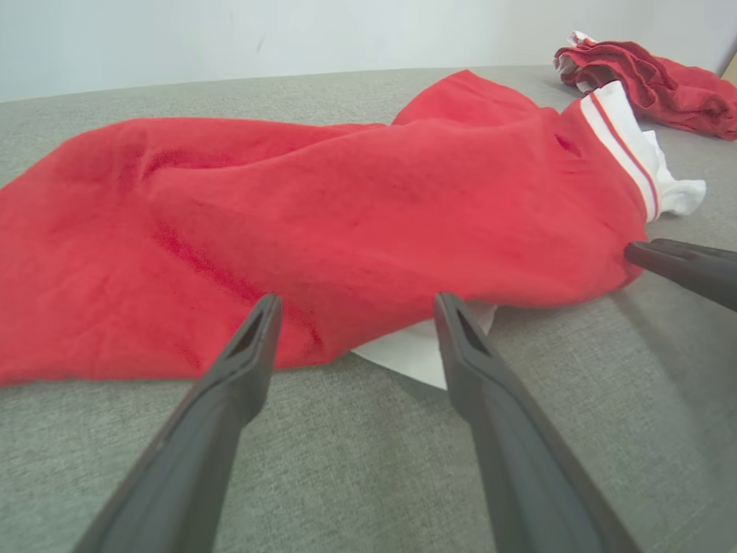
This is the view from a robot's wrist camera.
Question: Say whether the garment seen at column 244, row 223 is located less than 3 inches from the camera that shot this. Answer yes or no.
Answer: No

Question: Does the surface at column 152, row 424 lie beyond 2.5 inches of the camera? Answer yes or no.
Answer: Yes

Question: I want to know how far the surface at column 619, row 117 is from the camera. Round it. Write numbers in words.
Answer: Eleven inches

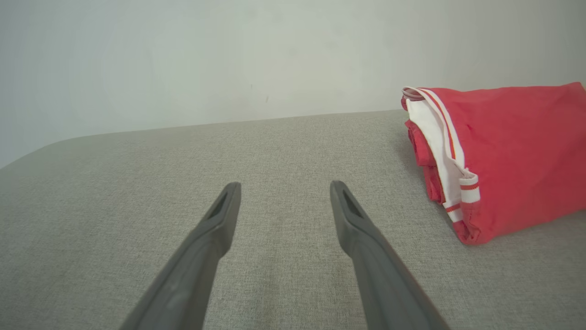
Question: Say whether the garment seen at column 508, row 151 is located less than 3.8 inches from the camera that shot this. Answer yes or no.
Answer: No

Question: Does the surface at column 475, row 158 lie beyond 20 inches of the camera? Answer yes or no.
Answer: No

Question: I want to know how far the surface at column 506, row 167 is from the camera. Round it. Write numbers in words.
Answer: Seven inches

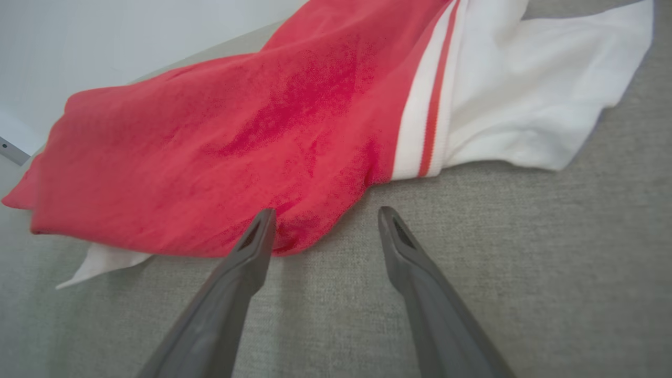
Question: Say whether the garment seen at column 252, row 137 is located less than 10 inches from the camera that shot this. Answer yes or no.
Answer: Yes

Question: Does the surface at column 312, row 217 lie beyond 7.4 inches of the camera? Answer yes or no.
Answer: No

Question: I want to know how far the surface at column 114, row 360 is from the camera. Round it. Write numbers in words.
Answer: Five inches

